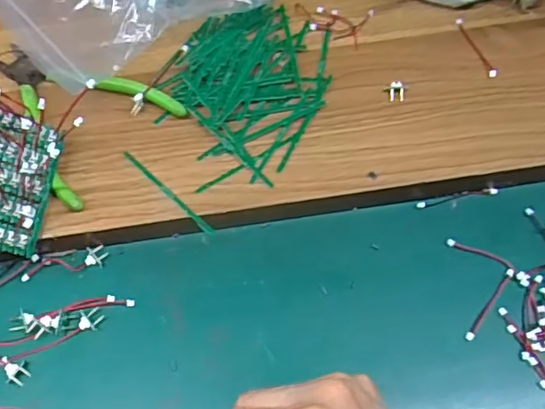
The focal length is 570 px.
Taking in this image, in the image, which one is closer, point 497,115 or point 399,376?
point 399,376

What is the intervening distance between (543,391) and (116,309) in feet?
0.885

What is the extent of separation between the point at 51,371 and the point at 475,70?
361mm

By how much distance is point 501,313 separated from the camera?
0.378 meters

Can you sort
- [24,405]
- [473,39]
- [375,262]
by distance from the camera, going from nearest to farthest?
1. [24,405]
2. [375,262]
3. [473,39]

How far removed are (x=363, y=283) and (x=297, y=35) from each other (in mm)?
195

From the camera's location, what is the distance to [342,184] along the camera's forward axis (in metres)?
0.384

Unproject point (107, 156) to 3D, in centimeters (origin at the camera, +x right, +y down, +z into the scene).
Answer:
(-11.4, -3.3, 39.0)

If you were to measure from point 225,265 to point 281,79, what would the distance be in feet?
0.464

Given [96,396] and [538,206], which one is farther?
[538,206]

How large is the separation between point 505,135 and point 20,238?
33.2 centimetres

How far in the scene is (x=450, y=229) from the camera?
403 mm

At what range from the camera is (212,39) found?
432 mm

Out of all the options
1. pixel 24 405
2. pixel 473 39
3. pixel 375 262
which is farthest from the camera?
pixel 473 39

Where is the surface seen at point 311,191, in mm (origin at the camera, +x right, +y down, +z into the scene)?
(25, -9, 381)

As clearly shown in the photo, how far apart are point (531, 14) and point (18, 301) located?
17.09 inches

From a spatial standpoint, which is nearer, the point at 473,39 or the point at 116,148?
the point at 116,148

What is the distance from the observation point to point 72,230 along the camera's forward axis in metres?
0.362

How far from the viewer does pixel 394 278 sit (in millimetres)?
385

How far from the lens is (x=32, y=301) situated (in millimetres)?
364

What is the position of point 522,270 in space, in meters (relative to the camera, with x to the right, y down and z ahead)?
(0.163, 0.044, 0.385)

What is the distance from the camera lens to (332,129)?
405 mm

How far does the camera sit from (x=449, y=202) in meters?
0.412
